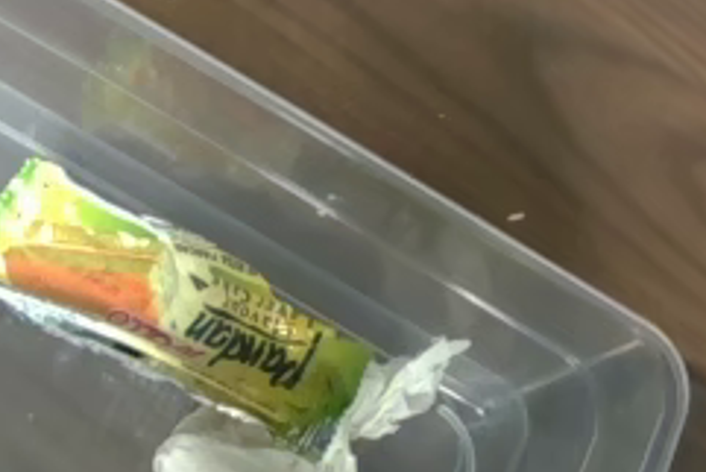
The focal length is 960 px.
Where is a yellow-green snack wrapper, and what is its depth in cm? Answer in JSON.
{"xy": [106, 274], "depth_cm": 30.1}
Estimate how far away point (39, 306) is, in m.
0.295
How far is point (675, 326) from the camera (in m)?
0.381
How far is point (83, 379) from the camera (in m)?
0.311
